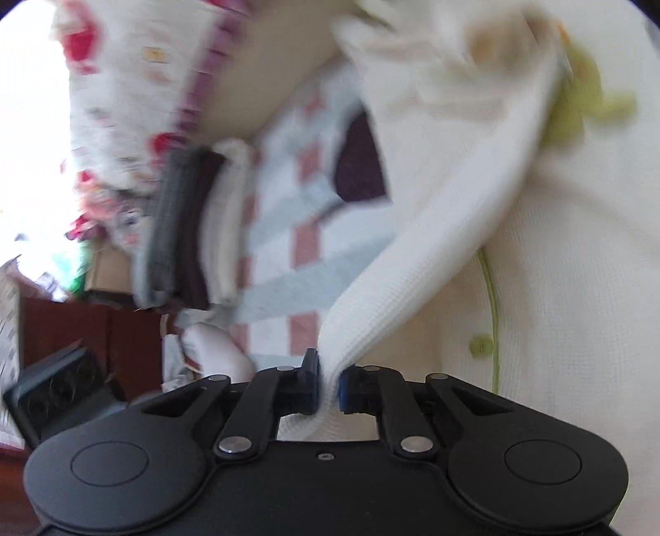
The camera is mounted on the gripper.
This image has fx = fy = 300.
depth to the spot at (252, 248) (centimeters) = 57
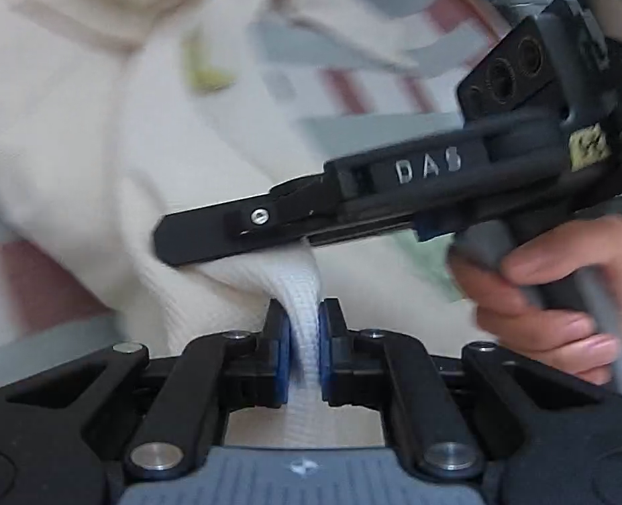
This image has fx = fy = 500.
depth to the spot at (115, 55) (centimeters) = 36
